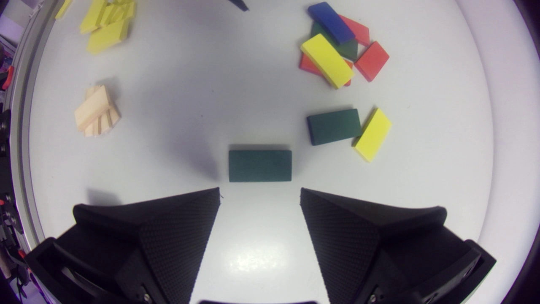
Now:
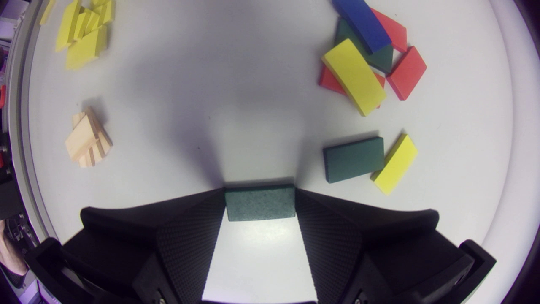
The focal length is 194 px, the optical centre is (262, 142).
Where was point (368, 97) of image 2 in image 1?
[338, 74]
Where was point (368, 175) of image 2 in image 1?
[349, 142]
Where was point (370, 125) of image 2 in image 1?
[344, 99]
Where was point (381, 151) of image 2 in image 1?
[357, 120]
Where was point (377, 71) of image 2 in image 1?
[346, 59]
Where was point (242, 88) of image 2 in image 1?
[240, 70]
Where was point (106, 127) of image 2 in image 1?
[117, 102]
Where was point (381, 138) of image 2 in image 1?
[355, 109]
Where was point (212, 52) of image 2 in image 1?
[217, 44]
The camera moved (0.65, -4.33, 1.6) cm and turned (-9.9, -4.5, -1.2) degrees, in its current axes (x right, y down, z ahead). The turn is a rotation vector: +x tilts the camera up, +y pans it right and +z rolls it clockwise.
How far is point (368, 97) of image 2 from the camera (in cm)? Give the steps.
Same point in image 1: (338, 74)
Lens distortion: too large to triangulate
Depth by eye ~ 9.6 cm
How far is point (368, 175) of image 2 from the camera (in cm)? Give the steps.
Same point in image 1: (349, 142)
Lens distortion: too large to triangulate
Depth by eye ~ 11.6 cm
